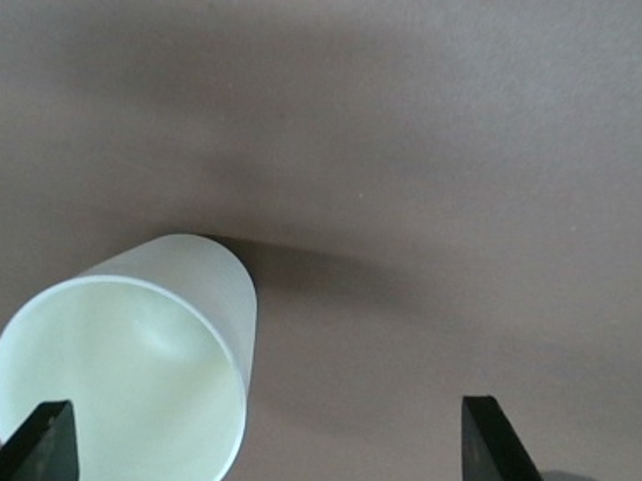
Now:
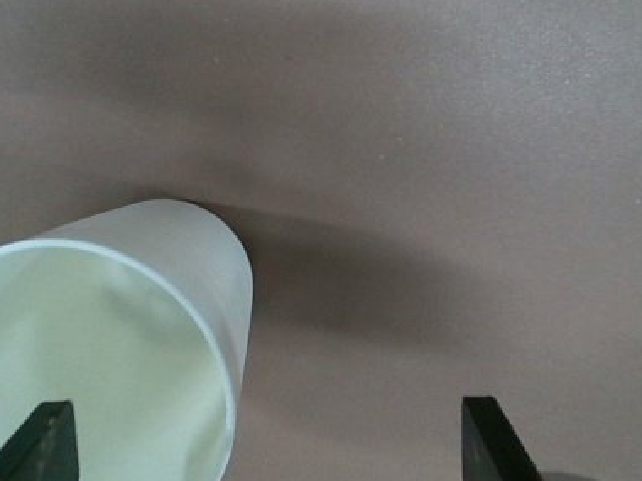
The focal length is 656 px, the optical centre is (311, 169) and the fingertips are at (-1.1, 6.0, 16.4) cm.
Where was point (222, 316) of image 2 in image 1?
[235, 328]
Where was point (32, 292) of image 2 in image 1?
[79, 320]
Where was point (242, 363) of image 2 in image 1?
[250, 368]
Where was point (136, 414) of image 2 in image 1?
[161, 412]
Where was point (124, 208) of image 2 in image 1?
[147, 243]
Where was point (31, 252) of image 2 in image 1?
[75, 288]
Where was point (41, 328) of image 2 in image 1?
[86, 347]
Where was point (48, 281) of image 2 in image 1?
[90, 309]
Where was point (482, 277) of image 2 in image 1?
[463, 278]
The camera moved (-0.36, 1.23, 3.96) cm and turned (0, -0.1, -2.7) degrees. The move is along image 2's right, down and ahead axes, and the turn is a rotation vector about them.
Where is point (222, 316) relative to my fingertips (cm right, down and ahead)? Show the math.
In image 1: (235, 328)
Lens distortion: small
Without the rotation = (235, 328) rotated by (0, 0.1, 2.7) degrees = (229, 324)
Disparity in y = 324 - 316 = 8 px, too small to triangulate
Depth ≈ 15.7 cm
Right of the camera = (x - centre x) * depth / focal length = (222 - 311) * 15.7 / 656 = -2.1 cm
Down from the camera = (y - centre y) * depth / focal length = (316 - 169) * 15.7 / 656 = 3.5 cm
From the fingertips = (right, down, depth) - fingertips = (-2.1, 3.5, 15.7) - (-1.1, 6.0, 16.4) = (-1.0, -2.5, -0.7) cm
Is that point where the fingertips would close? no
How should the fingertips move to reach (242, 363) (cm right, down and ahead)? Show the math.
In image 1: (250, 368)
Lens distortion: small
Without the rotation = (250, 368) rotated by (0, 0.1, 2.7) degrees = (242, 365)
Disparity in y = 365 - 363 = 2 px, too small to triangulate
Depth ≈ 16.8 cm
Right of the camera = (x - centre x) * depth / focal length = (242 - 311) * 16.8 / 656 = -1.8 cm
Down from the camera = (y - centre y) * depth / focal length = (363 - 169) * 16.8 / 656 = 5.0 cm
From the fingertips = (right, down, depth) - fingertips = (-1.8, 5.0, 16.8) - (-1.1, 6.0, 16.4) = (-0.7, -1.0, 0.4) cm
Is that point where the fingertips would close? maybe
